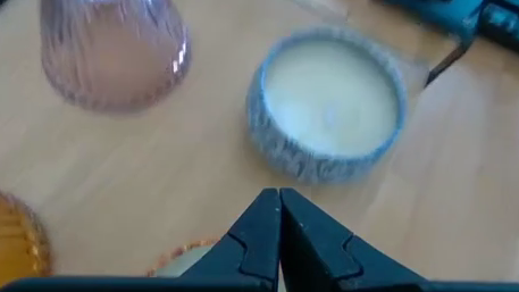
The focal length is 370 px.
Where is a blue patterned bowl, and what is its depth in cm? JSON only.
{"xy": [308, 165], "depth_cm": 13.6}
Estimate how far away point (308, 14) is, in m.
0.202
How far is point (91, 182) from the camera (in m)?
0.152
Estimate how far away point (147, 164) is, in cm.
15.8
